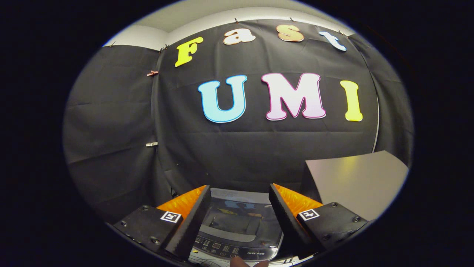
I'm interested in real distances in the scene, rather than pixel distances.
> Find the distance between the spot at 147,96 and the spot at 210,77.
62.3 cm
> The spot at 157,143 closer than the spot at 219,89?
no
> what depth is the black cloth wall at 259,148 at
69.4 cm
